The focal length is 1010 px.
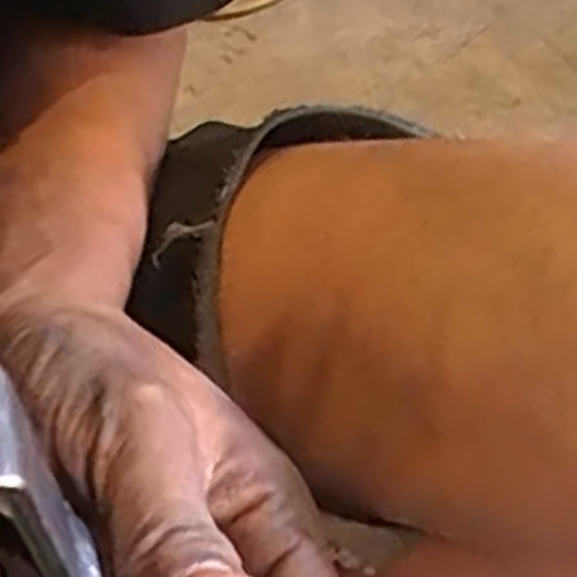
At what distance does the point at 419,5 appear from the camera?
3.122 ft

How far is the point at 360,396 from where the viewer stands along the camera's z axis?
0.281 m

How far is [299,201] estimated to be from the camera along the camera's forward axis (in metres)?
0.310

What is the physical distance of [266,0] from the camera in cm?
99.3

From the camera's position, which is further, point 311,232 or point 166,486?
point 311,232

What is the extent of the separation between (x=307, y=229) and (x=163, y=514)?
0.400ft

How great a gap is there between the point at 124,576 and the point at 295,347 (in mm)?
119

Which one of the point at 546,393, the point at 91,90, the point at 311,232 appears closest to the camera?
the point at 546,393

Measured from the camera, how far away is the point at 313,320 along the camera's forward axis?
0.293 meters

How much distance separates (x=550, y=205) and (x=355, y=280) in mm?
61

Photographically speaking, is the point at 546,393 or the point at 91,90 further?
the point at 91,90

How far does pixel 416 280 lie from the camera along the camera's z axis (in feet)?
0.872

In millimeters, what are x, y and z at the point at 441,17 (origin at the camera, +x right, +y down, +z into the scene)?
(146, -260, 937)

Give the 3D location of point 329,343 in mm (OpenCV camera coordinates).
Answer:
(12, 15, 288)

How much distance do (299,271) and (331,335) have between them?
0.023 meters

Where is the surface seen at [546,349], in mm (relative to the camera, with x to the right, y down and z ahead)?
(59, 14, 230)

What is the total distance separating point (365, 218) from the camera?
0.288m

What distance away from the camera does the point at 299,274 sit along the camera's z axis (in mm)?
297

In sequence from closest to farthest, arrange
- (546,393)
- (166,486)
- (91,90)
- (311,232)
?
(166,486), (546,393), (311,232), (91,90)

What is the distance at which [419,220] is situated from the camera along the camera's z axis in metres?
0.273

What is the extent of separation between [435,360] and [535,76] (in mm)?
708

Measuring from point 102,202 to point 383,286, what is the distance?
0.302ft
